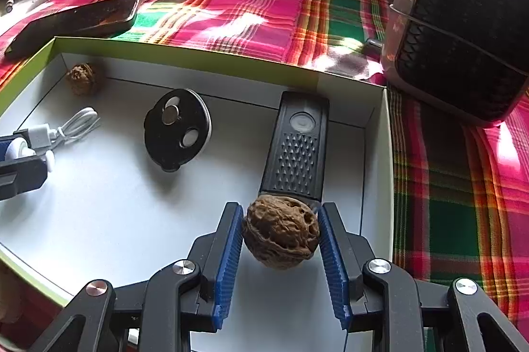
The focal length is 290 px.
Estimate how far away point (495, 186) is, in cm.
16.2
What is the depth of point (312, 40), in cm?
24.8
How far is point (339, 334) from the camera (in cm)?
10.4
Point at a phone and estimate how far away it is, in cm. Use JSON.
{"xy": [111, 16], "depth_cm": 24.0}
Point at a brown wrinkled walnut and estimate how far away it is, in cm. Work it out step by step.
Location: (280, 229)
Edges: (243, 223), (318, 242)
Apparent size = √((318 − 243)² + (242 − 223)²) = 77 px
Physical size ≈ 2.9 cm
Depth = focal length × physical size / apparent size = 290 × 2.9 / 77 = 10.9 cm
